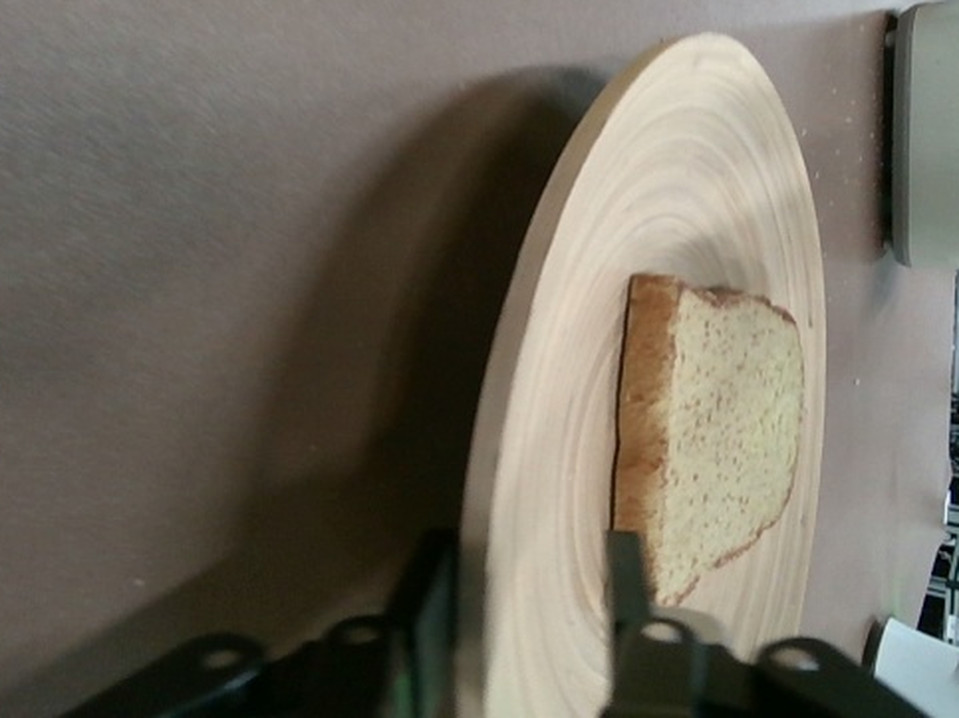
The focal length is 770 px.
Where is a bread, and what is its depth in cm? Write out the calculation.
Position in the image: (711, 425)
Endpoints: (697, 588), (718, 289)
Size in the image = √((718 − 697)² + (588 − 289)²) = 300 px
Physical size ≈ 11.7 cm
Depth = focal length × physical size ÷ size in the image = 770 × 11.7 ÷ 300 = 30.0 cm
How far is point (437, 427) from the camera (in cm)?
21.3
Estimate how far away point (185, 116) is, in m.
0.146
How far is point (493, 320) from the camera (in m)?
0.231
